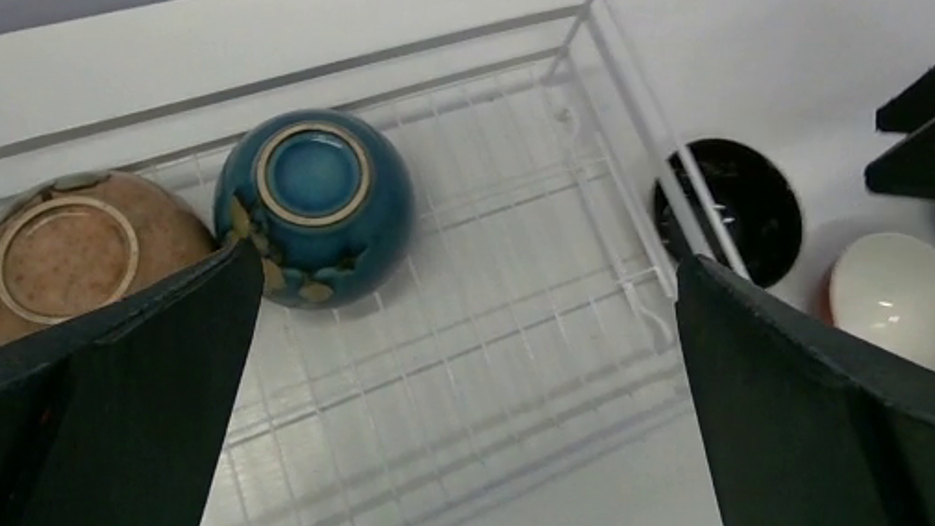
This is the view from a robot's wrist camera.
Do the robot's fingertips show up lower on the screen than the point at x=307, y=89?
Yes

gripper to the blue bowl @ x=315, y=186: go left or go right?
Left

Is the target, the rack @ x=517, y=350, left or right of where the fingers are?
Right

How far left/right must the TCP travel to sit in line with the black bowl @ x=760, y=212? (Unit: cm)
Right 19.9 cm

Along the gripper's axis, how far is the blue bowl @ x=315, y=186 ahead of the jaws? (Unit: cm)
16.6 cm

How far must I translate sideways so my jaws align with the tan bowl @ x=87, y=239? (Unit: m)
Left 0.203 m

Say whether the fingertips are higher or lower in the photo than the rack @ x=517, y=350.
Higher

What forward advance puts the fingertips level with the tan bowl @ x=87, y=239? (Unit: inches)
4.9 in

